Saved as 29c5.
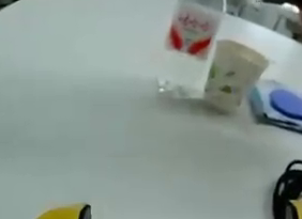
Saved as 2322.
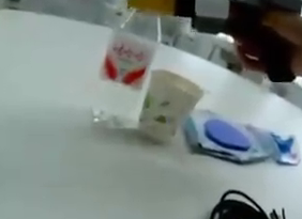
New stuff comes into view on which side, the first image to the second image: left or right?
right
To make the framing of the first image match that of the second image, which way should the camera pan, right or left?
right
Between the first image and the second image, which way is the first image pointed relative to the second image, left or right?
left
